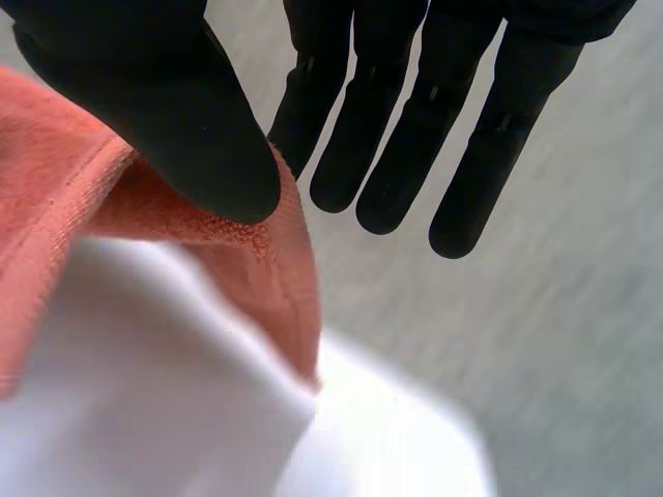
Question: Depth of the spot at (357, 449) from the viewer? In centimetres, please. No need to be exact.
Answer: 40 centimetres

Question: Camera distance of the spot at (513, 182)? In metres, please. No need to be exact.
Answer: 0.53 metres

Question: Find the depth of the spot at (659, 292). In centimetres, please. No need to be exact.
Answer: 50 centimetres

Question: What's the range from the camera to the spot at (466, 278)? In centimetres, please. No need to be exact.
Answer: 55 centimetres

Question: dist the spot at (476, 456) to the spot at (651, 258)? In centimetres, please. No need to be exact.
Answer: 34 centimetres

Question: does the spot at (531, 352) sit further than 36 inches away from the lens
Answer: no

